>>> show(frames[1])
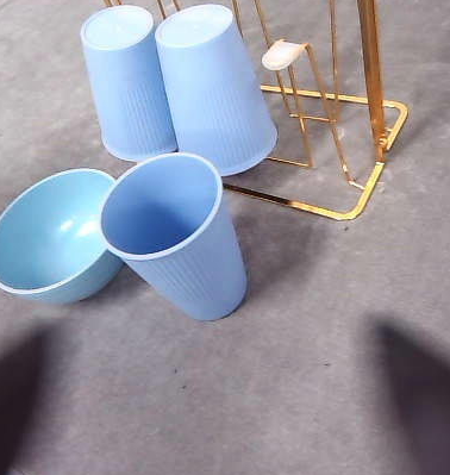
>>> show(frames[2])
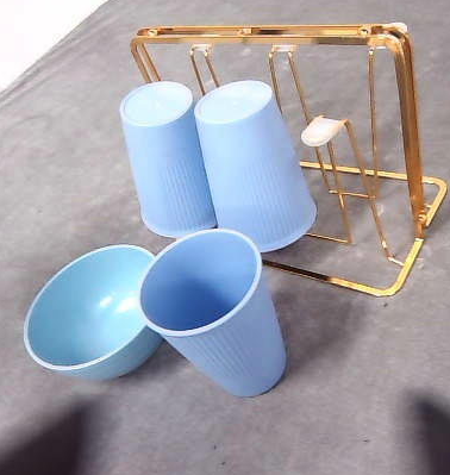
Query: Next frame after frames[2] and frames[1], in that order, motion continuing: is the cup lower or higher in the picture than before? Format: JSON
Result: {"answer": "higher"}
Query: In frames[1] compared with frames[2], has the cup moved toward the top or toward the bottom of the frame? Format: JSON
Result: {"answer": "toward the top"}
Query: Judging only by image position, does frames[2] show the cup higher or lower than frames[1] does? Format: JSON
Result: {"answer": "lower"}
